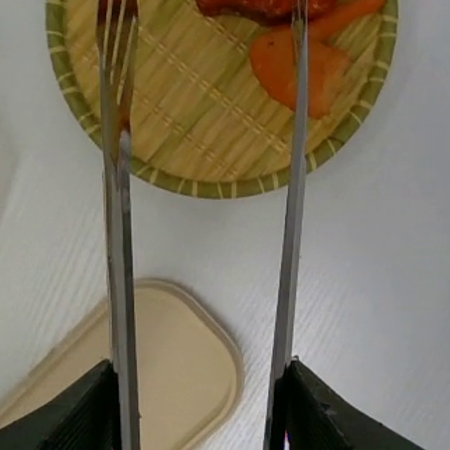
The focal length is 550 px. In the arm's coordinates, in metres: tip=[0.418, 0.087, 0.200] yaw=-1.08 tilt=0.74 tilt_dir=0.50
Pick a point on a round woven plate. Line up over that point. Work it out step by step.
Round woven plate: at (185, 122)
Going straight down, the gripper lands at: (204, 287)
Gap right in the picture ≈ -0.011 m
Gap up in the picture ≈ 0.092 m
Picture right, in the arm's axes = (cos(yaw), sin(yaw)) = (cos(-1.08), sin(-1.08)) = (0.471, -0.882)
Picture up, in the arm's axes = (-sin(yaw), cos(yaw)) = (0.882, 0.471)
Move = gap right * picture right + gap up * picture up = -0.011 * (0.471, -0.882) + 0.092 * (0.882, 0.471) = (0.076, 0.053) m
Goal = tip + move = (0.418, 0.087) + (0.076, 0.053) = (0.494, 0.140) m
Length of the move = sqrt(0.076^2 + 0.053^2) = 0.093 m
Already lined up (within 0.02 m)? 0.093 >= 0.02, so no
